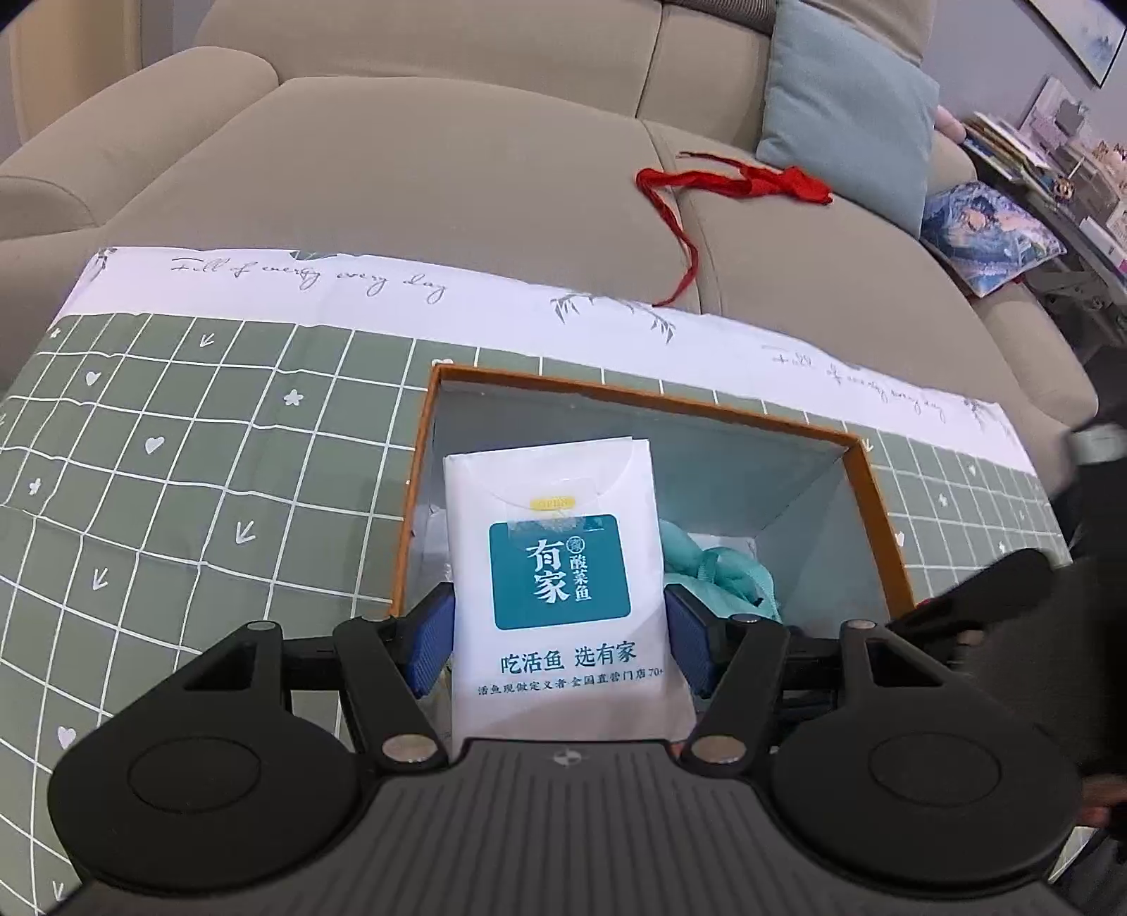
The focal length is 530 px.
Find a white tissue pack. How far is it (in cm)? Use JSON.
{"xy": [561, 638], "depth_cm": 12.6}
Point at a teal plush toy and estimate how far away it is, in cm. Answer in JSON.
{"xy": [730, 580], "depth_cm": 26.2}
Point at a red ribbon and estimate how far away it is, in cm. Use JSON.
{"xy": [757, 182], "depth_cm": 63.4}
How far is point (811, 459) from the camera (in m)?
0.249
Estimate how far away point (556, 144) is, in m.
0.614
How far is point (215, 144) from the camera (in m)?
0.490
